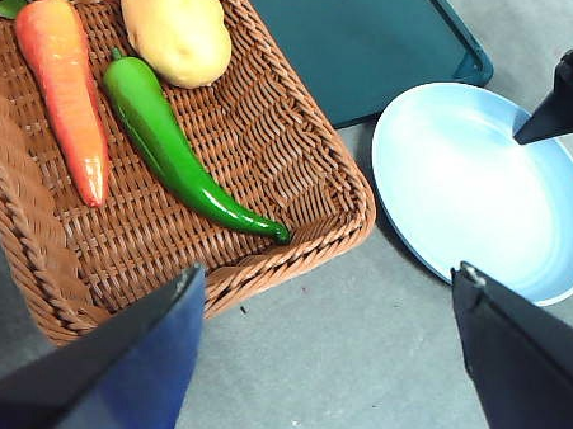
Shift the hand to face the dark tray at (x=360, y=27): how much over and up or down?

0.03 m to the right, then 0.01 m up

What's the distance from the claw tips to the wicker basket at (x=283, y=154)?

about 0.26 m

What's the camera's distance to the dark tray at (x=360, y=27)?

about 0.53 m

